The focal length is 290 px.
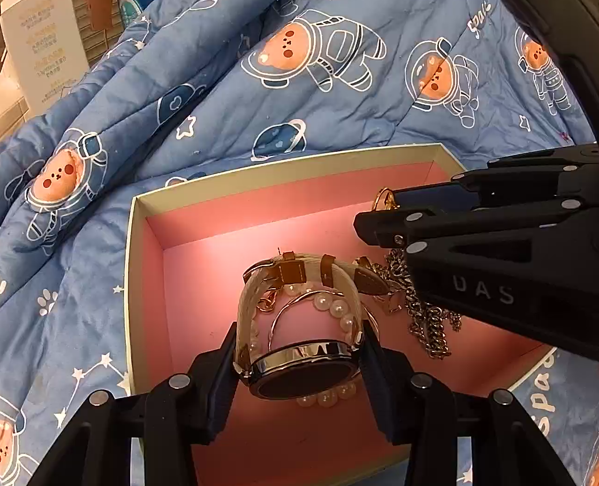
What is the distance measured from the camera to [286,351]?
0.085 m

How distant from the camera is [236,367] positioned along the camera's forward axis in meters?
0.090

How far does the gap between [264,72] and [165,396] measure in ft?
0.705

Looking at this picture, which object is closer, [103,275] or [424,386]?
[424,386]

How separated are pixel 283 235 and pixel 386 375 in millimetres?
117

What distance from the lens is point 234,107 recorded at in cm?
20.2

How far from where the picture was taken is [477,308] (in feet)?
0.194

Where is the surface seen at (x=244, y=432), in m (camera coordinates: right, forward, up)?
(-0.026, 0.110, -0.089)

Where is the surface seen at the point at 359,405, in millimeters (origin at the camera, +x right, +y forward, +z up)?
(29, 119, -79)

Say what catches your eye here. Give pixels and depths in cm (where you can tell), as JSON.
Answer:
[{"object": "pink-lined box", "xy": [154, 275], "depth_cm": 14.1}, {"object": "blue astronaut-bear quilt", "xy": [257, 81], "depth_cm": 19.3}, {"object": "white carton", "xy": [43, 29]}, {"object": "wristwatch", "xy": [303, 371], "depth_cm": 8.5}, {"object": "pearl bracelet", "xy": [340, 306]}]

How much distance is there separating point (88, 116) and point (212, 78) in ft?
0.349

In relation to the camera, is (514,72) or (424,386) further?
(514,72)

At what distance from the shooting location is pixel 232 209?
0.165 metres

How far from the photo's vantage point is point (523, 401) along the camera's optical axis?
0.364ft

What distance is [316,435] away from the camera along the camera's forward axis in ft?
0.363

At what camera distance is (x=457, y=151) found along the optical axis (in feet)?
0.808

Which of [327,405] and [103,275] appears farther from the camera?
[103,275]

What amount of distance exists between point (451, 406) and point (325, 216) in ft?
0.482
